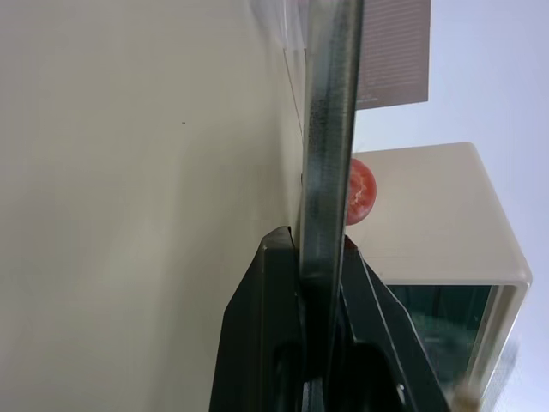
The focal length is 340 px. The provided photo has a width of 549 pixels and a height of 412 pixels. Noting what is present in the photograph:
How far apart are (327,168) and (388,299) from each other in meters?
0.03

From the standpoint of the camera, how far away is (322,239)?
0.06 metres

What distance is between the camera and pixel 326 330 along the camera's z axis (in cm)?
6.3

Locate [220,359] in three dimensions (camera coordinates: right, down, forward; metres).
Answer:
(-0.009, 0.026, 0.058)

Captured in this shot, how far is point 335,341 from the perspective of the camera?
62mm

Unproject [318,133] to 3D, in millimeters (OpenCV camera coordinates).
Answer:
(8, -13, 58)

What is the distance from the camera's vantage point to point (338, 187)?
0.06 metres

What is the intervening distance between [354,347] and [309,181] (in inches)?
1.14

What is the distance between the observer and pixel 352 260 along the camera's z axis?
7.2 cm

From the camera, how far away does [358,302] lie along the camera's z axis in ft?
0.20

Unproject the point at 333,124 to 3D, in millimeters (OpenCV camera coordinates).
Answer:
(10, -14, 57)

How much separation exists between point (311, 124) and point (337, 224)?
0.059 feet

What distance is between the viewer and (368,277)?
68mm

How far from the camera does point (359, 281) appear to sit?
6.7cm

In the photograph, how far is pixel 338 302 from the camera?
6.3 cm
